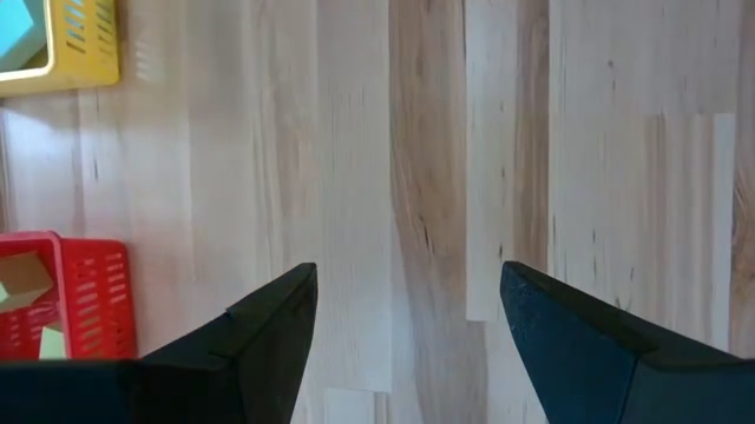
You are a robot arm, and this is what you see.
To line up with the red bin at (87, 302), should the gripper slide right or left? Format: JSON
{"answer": "left"}
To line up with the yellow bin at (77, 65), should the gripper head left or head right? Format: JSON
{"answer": "left"}
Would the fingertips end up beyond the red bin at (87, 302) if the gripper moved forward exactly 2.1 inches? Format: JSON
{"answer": false}
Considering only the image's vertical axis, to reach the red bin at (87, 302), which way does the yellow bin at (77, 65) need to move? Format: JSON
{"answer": "down"}
